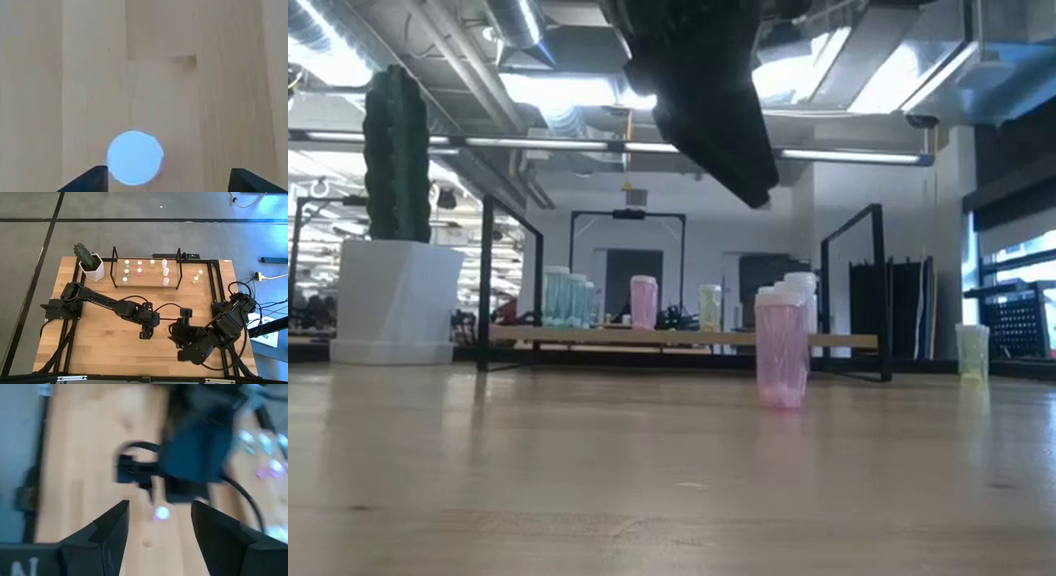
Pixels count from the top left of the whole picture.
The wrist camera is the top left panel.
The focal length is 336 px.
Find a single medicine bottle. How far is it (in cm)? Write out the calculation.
Pixel: (136, 158)
Edges: (107, 157), (163, 157)
Size in the image = 163 - 107 = 56 px
Physical size: about 2.7 cm
Depth = focal length * physical size / size in the image = 336 * 2.7 / 56 = 16.2 cm
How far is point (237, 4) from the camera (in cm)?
23.4
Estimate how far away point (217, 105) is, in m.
0.224
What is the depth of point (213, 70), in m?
0.228
